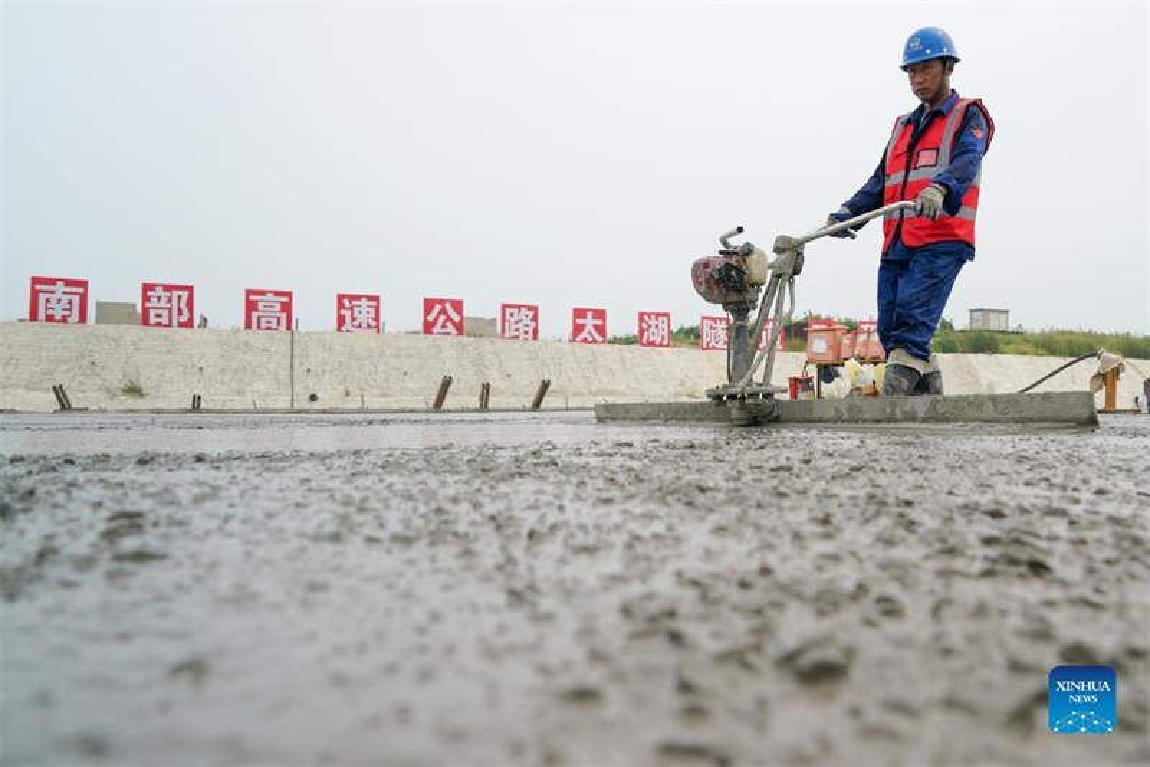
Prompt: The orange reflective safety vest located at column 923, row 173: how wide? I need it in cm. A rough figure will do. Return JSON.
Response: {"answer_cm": 43}

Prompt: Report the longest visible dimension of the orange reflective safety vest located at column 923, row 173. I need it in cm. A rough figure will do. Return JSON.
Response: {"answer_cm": 70}

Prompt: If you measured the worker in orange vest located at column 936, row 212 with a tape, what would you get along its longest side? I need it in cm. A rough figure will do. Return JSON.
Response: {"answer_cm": 166}

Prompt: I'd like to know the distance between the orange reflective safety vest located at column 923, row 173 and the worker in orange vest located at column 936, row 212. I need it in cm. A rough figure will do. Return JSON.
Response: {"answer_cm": 45}

